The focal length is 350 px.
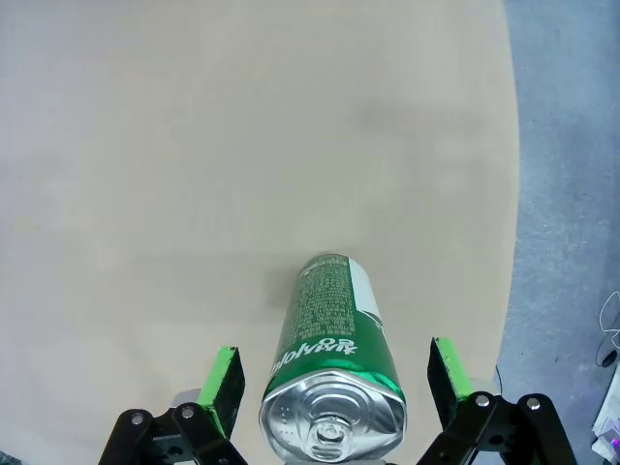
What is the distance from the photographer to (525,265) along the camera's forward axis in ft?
3.86

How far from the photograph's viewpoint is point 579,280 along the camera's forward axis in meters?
1.19

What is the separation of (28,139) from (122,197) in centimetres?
11.5

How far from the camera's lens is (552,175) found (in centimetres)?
109.9

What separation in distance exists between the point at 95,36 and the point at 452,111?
275 mm

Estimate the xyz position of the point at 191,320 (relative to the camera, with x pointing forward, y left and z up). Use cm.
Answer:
(25.0, 9.1, -6.1)

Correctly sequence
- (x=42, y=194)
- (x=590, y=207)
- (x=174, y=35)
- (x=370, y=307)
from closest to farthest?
(x=370, y=307) → (x=174, y=35) → (x=42, y=194) → (x=590, y=207)

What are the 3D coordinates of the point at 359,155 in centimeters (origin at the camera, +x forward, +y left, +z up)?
(22.5, -3.2, 5.6)

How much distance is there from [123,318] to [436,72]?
302 mm

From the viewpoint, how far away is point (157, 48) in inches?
8.09

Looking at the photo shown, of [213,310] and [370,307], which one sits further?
[213,310]

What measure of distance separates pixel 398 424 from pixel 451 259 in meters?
0.17

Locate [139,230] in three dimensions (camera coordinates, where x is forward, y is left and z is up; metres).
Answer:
(0.235, 0.125, 0.007)

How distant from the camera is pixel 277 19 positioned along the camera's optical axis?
0.20m

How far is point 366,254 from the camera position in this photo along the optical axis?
0.786ft

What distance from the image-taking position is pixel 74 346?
0.26 meters

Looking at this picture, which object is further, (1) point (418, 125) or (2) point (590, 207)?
(2) point (590, 207)

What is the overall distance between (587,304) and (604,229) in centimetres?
35.3

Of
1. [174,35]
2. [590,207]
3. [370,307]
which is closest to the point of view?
[370,307]

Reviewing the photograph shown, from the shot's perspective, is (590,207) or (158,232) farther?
(590,207)

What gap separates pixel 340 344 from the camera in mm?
113

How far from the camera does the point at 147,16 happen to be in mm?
199
